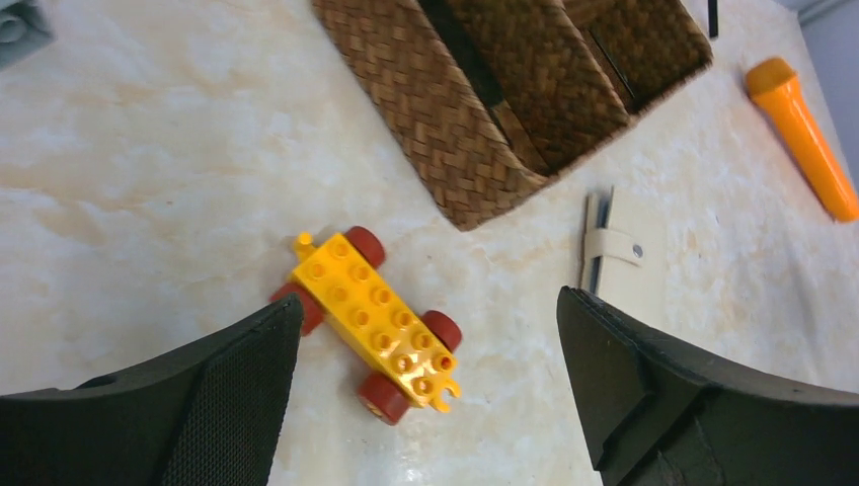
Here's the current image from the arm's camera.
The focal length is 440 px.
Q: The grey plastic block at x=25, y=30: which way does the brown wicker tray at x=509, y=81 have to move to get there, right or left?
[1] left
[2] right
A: 1
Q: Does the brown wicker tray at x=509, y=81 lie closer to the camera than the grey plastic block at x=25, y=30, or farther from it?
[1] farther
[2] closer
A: 1
